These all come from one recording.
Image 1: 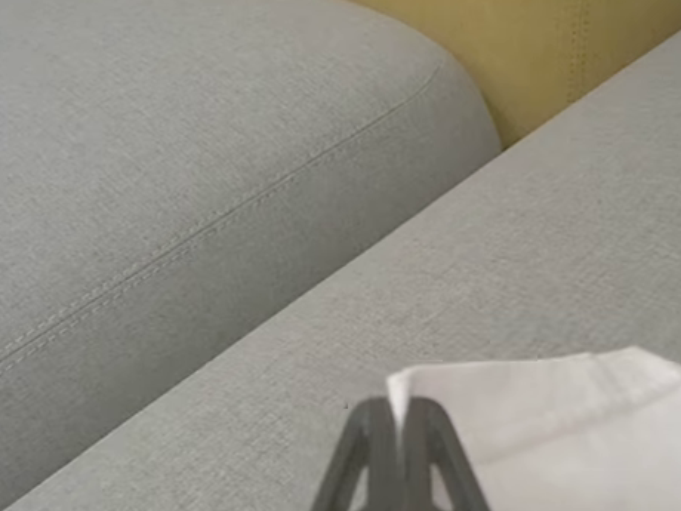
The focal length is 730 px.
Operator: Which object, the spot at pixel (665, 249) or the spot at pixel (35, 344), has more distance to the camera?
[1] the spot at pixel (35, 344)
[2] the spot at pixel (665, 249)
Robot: 1
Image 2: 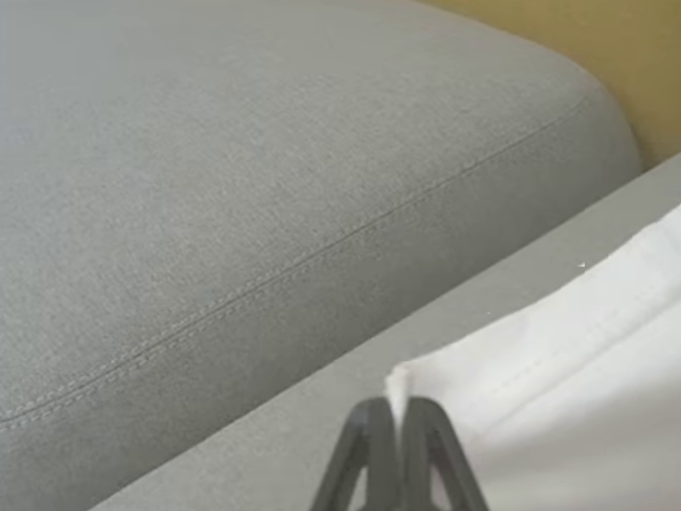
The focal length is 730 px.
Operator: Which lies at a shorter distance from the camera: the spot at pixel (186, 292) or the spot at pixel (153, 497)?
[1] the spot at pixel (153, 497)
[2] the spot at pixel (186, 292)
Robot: 1
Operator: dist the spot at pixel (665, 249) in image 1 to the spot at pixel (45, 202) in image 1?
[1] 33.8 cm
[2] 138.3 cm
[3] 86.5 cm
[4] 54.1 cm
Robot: 1
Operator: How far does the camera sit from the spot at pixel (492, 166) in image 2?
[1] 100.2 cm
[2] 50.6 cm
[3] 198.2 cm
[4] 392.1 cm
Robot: 2
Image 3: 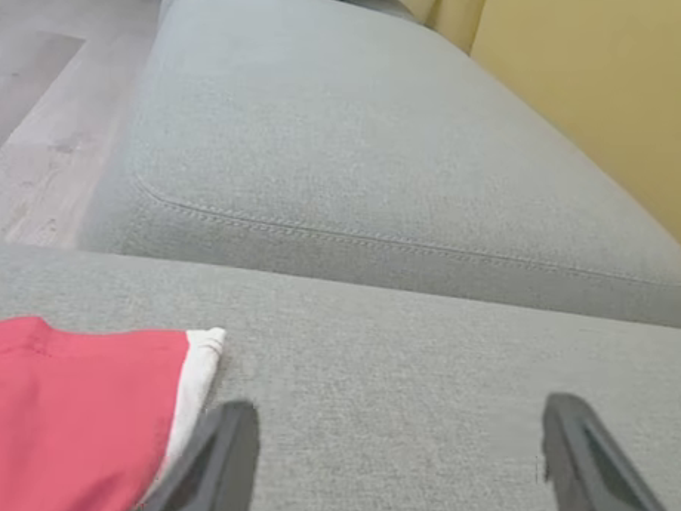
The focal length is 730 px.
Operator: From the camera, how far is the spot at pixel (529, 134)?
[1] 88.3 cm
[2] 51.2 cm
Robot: 1
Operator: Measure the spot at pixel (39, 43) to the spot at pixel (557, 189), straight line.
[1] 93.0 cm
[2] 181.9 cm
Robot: 2
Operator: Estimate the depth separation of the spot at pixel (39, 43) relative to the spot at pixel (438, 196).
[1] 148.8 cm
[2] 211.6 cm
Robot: 1
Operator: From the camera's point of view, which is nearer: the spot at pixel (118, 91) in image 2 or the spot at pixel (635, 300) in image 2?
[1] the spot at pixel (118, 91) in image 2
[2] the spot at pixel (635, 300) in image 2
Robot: 2
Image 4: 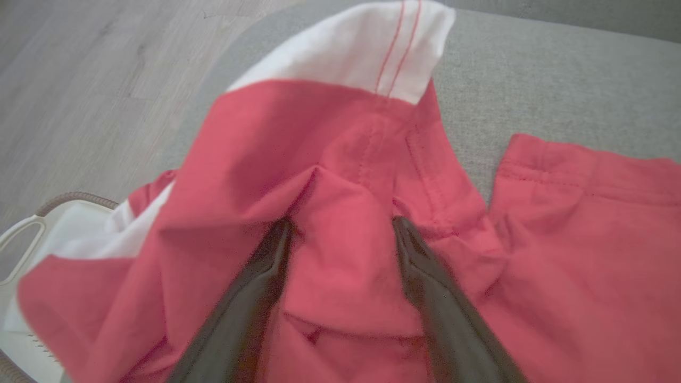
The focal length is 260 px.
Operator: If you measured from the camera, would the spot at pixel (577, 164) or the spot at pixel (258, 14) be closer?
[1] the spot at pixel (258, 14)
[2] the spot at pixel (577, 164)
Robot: 2
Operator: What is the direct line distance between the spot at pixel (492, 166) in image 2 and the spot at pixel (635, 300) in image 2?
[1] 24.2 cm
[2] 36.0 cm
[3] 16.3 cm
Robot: 2
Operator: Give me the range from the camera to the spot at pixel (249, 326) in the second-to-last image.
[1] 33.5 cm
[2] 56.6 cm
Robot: 1
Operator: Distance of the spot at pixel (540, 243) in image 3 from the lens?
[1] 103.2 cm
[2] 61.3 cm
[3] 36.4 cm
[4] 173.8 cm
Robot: 2
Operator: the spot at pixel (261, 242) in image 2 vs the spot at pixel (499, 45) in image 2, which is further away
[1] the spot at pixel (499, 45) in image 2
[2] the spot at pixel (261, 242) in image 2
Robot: 1
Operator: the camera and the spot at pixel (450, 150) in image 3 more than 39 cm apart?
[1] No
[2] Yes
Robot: 2
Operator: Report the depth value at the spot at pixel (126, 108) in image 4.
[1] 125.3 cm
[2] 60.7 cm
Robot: 2
